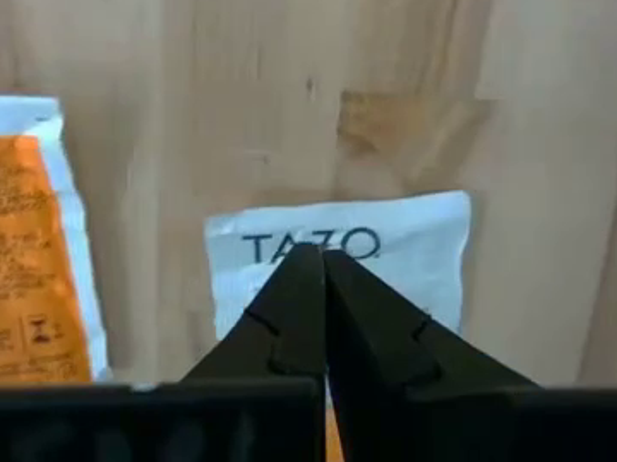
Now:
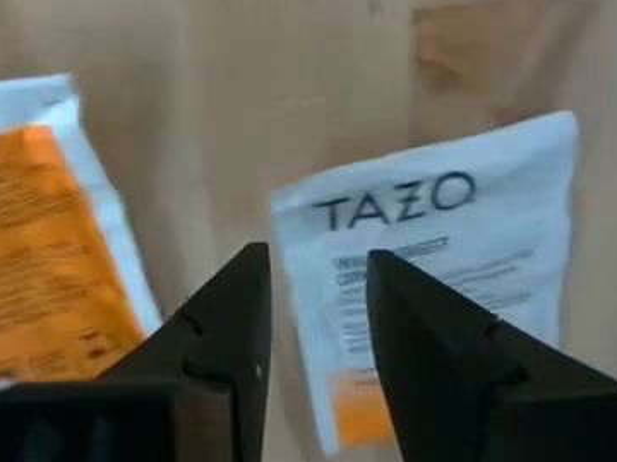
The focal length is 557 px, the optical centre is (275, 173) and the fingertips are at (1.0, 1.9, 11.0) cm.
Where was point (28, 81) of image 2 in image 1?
[27, 98]
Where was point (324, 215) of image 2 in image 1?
[251, 247]
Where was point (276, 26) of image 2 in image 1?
[231, 85]
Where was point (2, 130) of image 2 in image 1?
[0, 135]
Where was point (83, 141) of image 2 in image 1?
[61, 153]
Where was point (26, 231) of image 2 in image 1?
[2, 221]
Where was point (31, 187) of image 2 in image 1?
[13, 184]
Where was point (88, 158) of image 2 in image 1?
[62, 168]
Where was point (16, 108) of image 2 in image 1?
[14, 119]
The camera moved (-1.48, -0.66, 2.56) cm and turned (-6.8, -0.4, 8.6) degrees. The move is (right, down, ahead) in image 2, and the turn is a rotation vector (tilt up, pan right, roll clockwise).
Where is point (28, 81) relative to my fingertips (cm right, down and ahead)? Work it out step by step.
Same point in image 1: (27, 98)
Lens distortion: small, but there's too little parallax to triangulate reliably
Estimated depth ~ 10.0 cm
Right of the camera = (x - centre x) * depth / focal length = (28 - 275) * 10.0 / 557 = -4.4 cm
Down from the camera = (y - centre y) * depth / focal length = (81 - 173) * 10.0 / 557 = -1.7 cm
From the fingertips = (right, down, depth) - fingertips = (-4.4, -1.7, 10.0) - (1.0, 1.9, 11.0) = (-5.4, -3.6, -1.0) cm
Between the fingers? no
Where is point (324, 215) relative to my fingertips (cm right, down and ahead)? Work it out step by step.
Same point in image 1: (251, 247)
Lens distortion: small
Without the rotation = (251, 247) rotated by (6.8, 0.4, -8.6) degrees = (261, 183)
Shift in x = 261 - 324 = -63 px
Pixels from centre = 261 - 275 = -14 px
Depth = (focal length * move right - pixels from centre * move ahead) / shift = (557 * (-1.48) - (-14) * 2.56) / (-63) = (-824.36 - (-35.84)) / (-63) = -788.52 / (-63) = 12.5 cm
Right of the camera = (x - centre x) * depth / focal length = (324 - 275) * 12.5 / 557 = 1.1 cm
Down from the camera = (y - centre y) * depth / focal length = (215 - 173) * 12.5 / 557 = 0.9 cm
From the fingertips = (right, down, depth) - fingertips = (1.1, 0.9, 12.5) - (1.0, 1.9, 11.0) = (0.1, -1.0, 1.5) cm
Between the fingers? no
